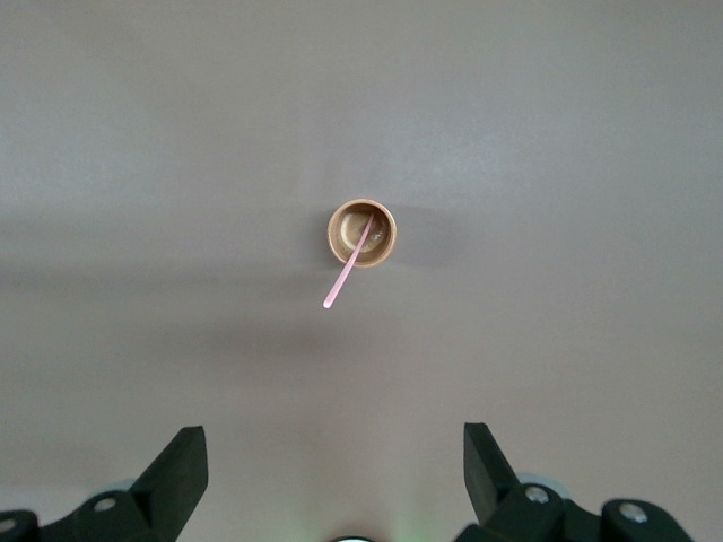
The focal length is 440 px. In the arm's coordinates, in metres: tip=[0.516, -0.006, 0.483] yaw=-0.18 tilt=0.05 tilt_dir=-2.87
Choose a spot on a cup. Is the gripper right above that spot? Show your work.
Cup: pixel (337, 235)
Where the gripper would land: (367, 268)
Gap right in the image ~ -0.037 m
Gap up in the image ~ 0.053 m
Image right, in the arm's axes = (cos(yaw), sin(yaw)) = (cos(-0.18), sin(-0.18)) = (0.984, -0.179)
Image up, in the arm's axes = (-sin(yaw), cos(yaw)) = (0.179, 0.984)
Move = gap right * image right + gap up * image up = -0.037 * (0.984, -0.179) + 0.053 * (0.179, 0.984) = (-0.027, 0.059) m
Goal = tip + move = (0.516, -0.006) + (-0.027, 0.059) = (0.489, 0.053) m
Distance to move = sqrt((-0.027)**2 + 0.059**2) = 0.065 m
Lined up (within 0.02 m)? 0.065 >= 0.02, so no
